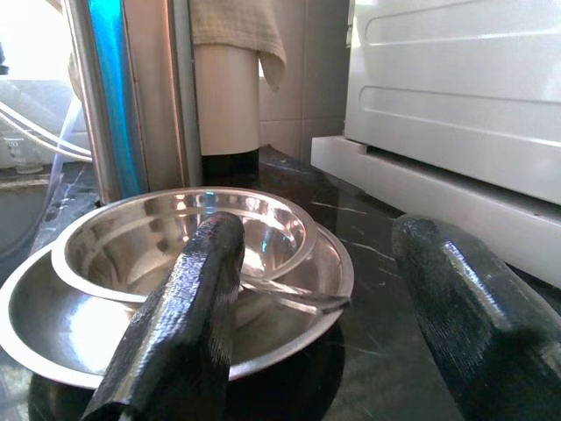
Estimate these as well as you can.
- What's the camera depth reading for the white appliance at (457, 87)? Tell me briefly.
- Its depth is about 357 millimetres.
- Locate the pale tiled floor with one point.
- This photo doesn't show any pale tiled floor.
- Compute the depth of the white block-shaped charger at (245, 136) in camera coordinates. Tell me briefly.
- This image doesn't seem to have a white block-shaped charger in it.
